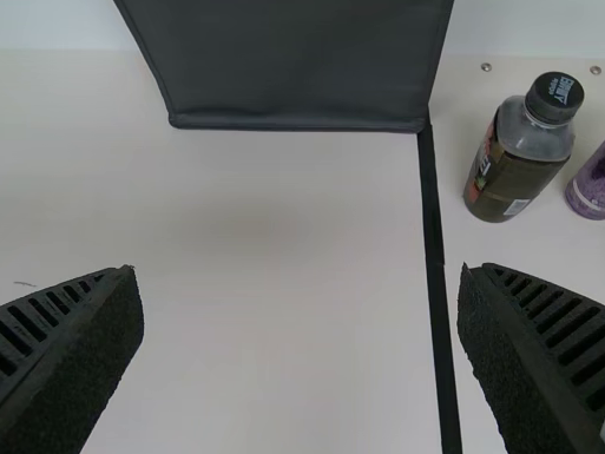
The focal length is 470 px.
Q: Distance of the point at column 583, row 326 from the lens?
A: 0.08 metres
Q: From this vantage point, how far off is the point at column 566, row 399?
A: 0.07 metres
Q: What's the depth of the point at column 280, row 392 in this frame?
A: 0.41 metres
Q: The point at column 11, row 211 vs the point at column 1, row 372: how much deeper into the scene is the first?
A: 0.44 metres
